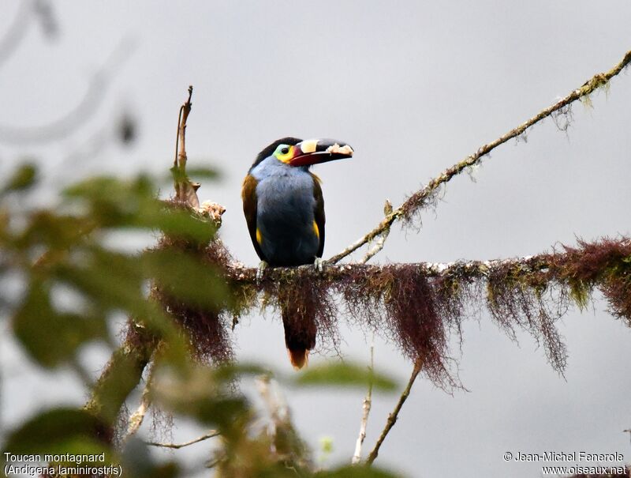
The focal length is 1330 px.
[request] What's the range from the camera to the toucan @ 290,219? No need to be exact.
[reply] 8 ft
[request] how about the bare twig @ 365,409, is it farther than 8.8 ft from the camera
(Y/N)
[reply] N
[request] If I drew a straight line from the toucan @ 290,219 to the point at 184,382, how long would it be? No need to be exact.
[reply] 4 ft
[request] What depth would a depth sensor at the camera report for the point at 521,286? No need to be exact.
[reply] 7 ft
[request] Identify the one closer to the camera: the point at 500,287 or the point at 184,382.
[reply] the point at 184,382
[request] How far does the camera sit from the point at 619,297? No need to be exact.
[reply] 7 ft
